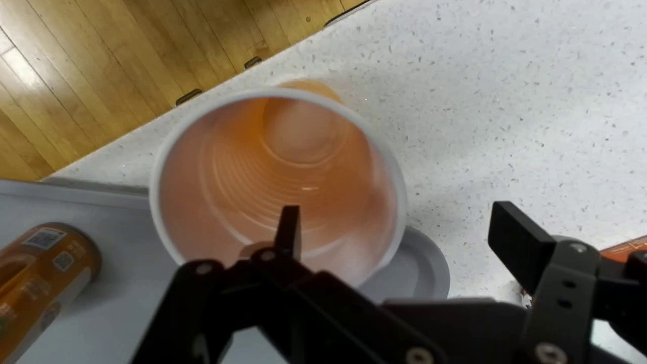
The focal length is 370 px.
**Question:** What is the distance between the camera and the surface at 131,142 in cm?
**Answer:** 24.9

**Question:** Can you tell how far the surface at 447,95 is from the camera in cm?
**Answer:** 23.4

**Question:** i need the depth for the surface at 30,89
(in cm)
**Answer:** 110.8

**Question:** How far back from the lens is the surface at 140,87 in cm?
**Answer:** 110.1

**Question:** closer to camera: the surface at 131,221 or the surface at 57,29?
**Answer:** surface at 131,221

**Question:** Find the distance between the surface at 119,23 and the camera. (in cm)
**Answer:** 102.6

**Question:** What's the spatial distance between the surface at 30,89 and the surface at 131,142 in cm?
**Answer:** 117.0

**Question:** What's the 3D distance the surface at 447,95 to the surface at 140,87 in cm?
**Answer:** 109.5

